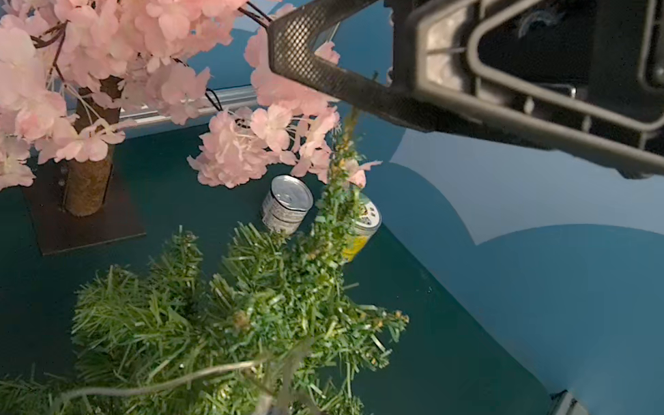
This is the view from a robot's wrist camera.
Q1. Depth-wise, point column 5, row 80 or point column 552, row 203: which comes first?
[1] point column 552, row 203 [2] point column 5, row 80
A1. 2

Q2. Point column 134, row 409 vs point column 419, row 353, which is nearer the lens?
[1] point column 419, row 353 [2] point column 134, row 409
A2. 2

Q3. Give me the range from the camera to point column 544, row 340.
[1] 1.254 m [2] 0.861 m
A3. 2

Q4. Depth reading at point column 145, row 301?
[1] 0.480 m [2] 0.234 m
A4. 2

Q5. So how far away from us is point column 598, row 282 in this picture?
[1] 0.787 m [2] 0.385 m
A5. 1

